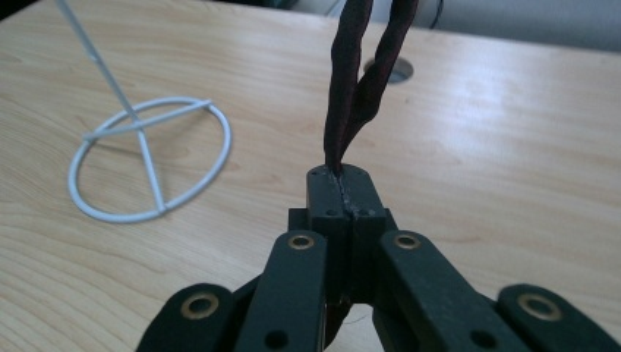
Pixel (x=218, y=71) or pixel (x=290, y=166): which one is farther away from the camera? I think pixel (x=218, y=71).
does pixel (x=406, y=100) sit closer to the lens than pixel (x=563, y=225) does nope
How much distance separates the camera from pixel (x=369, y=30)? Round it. The depth is 0.37 m.
